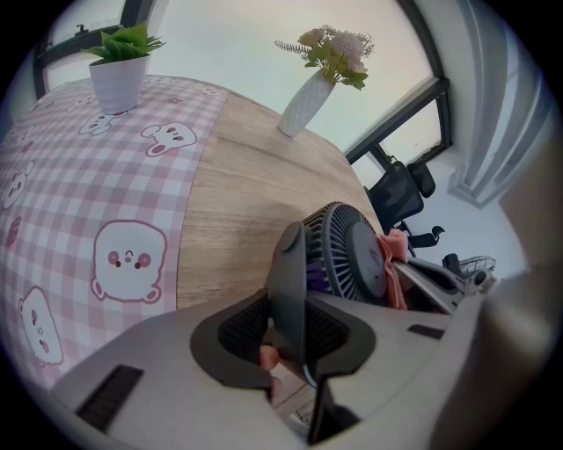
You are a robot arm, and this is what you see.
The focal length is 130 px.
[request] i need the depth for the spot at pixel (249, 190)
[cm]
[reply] Estimated at 18.6 cm.
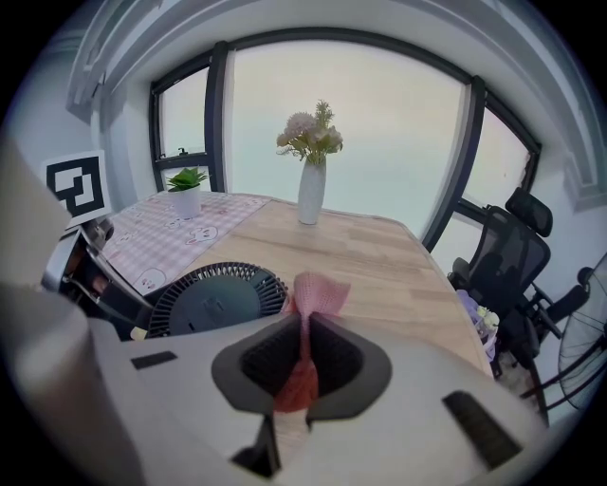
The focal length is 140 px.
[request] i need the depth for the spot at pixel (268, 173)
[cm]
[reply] Estimated at 96.2 cm.
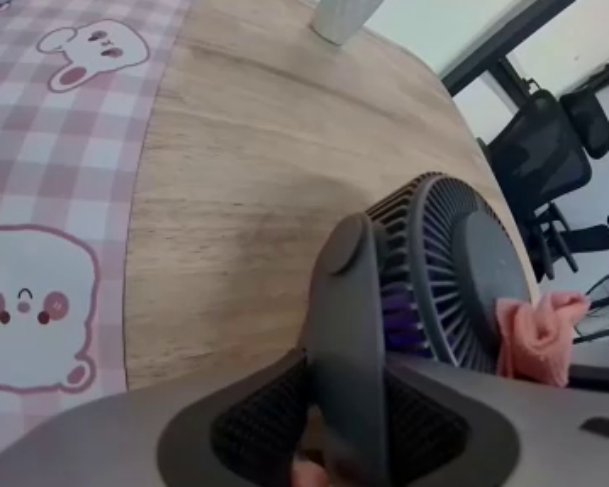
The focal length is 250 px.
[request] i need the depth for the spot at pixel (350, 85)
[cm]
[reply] Estimated at 28.1 cm.
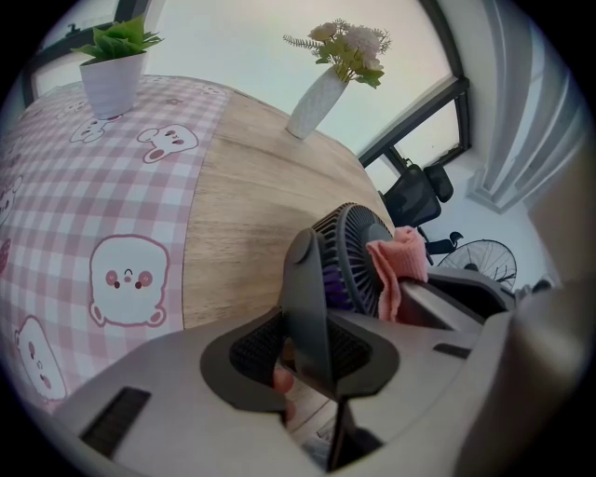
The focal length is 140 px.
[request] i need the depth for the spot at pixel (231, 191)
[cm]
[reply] Estimated at 15.9 cm.
